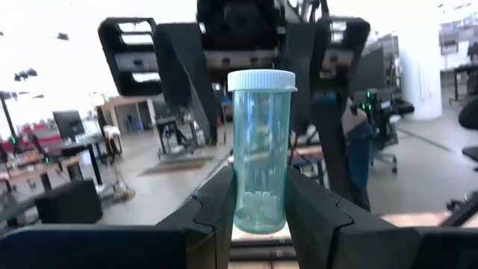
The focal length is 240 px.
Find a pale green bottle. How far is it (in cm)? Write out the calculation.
Position in the image: (261, 149)
Opposite edges: (262, 69), (262, 233)
Size in pixels = 233 - 69 = 164 px
Actual size: about 6.0 cm
Distance from the camera = focal length * actual size / size in pixels = 240 * 6.0 / 164 = 8.8 cm
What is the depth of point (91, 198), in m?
2.958
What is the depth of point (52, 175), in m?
3.284
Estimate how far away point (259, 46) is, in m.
0.168
